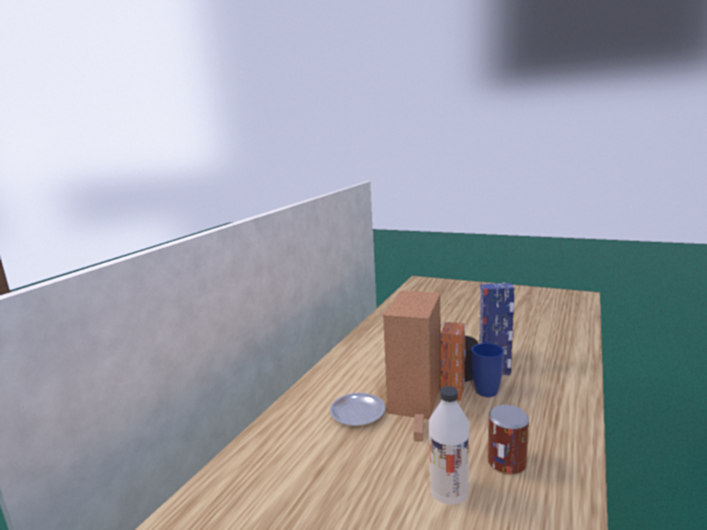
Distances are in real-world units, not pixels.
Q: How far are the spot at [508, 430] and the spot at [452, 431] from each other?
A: 13.9 centimeters.
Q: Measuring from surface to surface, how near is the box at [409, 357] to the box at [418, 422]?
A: 1.5 centimeters.
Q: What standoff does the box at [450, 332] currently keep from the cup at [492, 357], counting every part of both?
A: 1.8 centimeters.
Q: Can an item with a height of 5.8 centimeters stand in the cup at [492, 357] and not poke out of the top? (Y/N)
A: Y.
